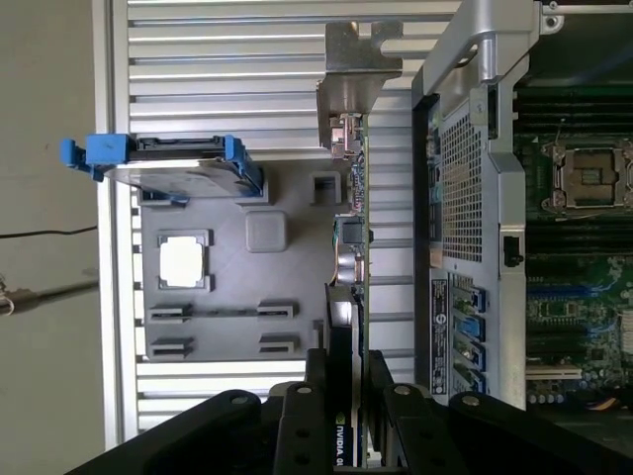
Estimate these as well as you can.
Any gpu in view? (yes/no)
Yes
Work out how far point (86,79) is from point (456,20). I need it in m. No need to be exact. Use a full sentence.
The 3D distance between point (86,79) and point (456,20) comes to 1.35m.
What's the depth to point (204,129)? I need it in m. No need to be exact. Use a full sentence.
From where the picture was taken, point (204,129) is about 0.41m away.
